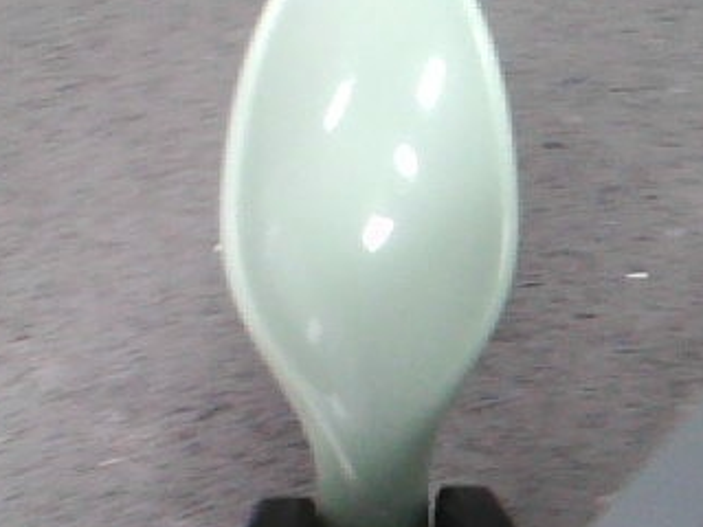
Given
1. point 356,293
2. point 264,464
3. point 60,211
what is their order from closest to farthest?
point 356,293
point 264,464
point 60,211

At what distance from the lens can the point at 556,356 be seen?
35.0cm

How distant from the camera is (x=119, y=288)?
0.36 m

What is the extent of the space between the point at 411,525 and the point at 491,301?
2.5 centimetres

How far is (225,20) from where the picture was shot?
0.39 metres

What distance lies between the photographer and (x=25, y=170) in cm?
37.2

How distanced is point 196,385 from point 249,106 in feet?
0.78

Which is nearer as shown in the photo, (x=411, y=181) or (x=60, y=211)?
(x=411, y=181)

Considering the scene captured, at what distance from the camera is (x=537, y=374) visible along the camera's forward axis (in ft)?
1.14

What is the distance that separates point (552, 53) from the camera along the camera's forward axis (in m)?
0.39

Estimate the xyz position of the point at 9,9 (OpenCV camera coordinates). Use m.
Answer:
(-0.121, -0.090, 0.392)

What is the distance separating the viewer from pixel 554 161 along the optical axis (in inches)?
14.69

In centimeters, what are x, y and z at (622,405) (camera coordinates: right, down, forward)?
(8.7, 4.5, 34.4)

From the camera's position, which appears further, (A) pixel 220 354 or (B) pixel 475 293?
(A) pixel 220 354

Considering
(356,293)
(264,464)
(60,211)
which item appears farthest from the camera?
(60,211)

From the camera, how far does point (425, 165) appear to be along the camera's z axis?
4.53 inches

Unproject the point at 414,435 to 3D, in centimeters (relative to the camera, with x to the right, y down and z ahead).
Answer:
(0.6, 1.8, 11.1)

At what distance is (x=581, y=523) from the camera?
326mm

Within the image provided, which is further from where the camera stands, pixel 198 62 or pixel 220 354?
pixel 198 62

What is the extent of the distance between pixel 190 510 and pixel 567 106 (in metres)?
0.19

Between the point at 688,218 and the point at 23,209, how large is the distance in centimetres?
22.4

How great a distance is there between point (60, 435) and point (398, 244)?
0.26m

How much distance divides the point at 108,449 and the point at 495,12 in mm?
203
